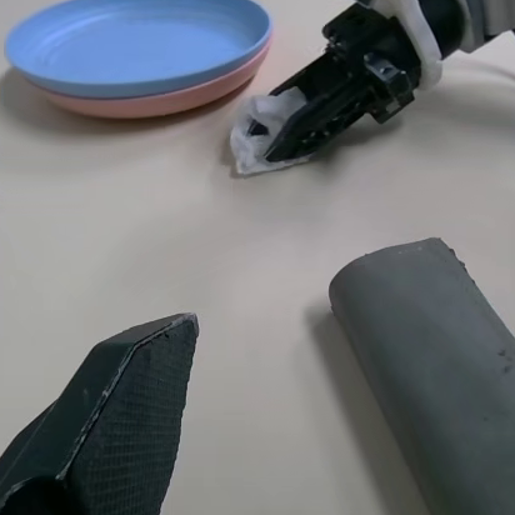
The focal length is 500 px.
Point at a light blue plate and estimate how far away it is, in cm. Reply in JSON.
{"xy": [78, 60], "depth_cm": 38.5}
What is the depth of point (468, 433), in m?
0.164
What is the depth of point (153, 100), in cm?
32.3
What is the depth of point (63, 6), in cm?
41.0
